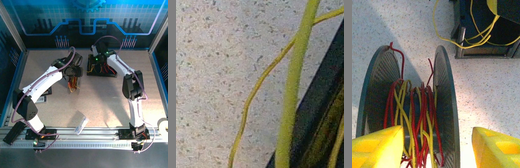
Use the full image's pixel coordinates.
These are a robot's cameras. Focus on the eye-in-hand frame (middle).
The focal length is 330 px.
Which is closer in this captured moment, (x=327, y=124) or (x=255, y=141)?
(x=327, y=124)

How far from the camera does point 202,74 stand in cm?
25.8

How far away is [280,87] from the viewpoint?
23.3 cm

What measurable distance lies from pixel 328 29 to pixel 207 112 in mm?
107

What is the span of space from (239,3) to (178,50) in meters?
0.062

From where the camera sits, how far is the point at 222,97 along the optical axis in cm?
24.7

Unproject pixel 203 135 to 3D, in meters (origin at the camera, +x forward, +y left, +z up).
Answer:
(0.246, 0.042, -0.038)

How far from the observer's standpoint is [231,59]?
25.2 centimetres

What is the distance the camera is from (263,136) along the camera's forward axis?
9.03 inches

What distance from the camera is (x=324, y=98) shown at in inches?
5.59

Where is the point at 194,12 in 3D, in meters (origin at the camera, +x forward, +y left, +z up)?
(0.273, 0.052, 0.057)

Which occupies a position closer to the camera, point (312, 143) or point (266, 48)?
point (312, 143)

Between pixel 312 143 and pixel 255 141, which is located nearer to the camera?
pixel 312 143

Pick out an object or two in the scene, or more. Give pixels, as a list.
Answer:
- yellow cable [292, 113]

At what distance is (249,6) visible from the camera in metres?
0.257

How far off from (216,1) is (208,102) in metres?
0.081

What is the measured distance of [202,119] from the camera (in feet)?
0.816
